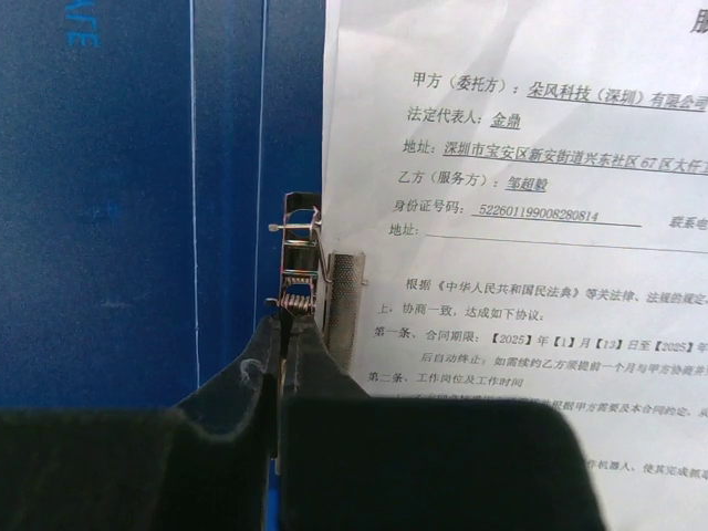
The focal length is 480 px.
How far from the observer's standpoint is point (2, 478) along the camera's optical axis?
0.028 metres

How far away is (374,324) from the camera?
16.0 cm

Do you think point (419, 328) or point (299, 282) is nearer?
point (299, 282)

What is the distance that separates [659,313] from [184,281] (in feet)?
0.539

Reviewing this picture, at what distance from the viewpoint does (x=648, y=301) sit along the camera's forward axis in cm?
17.1

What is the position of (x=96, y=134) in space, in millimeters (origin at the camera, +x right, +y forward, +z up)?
(-82, 146, 42)

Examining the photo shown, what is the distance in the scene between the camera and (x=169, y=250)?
0.150 metres

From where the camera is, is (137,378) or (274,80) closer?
(274,80)

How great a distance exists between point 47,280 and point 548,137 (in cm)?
16.5

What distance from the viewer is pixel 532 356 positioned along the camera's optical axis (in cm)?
16.7

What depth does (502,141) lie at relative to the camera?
14.8 centimetres

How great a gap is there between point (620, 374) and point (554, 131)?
0.296 ft

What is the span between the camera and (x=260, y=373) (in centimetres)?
9.4

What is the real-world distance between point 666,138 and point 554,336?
72 millimetres

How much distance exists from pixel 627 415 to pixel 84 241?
20.3 cm

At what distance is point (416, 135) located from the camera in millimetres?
146

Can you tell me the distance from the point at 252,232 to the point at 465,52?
8.2 cm

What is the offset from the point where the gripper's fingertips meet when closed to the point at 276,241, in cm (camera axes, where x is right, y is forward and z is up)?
(-0.4, 0.3, 2.7)

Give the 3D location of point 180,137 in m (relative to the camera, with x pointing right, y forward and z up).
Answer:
(-0.053, 0.141, 0.039)

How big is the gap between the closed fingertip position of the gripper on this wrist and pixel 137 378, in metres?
0.061

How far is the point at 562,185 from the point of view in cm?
15.3

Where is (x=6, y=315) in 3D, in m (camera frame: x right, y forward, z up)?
(-0.118, 0.152, -0.017)

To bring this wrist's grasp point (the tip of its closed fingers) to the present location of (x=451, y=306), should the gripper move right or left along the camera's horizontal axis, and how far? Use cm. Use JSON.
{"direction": "right", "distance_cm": 5.2}

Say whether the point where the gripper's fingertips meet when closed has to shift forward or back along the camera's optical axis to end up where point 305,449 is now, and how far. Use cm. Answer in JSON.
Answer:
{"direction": "back", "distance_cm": 11.6}
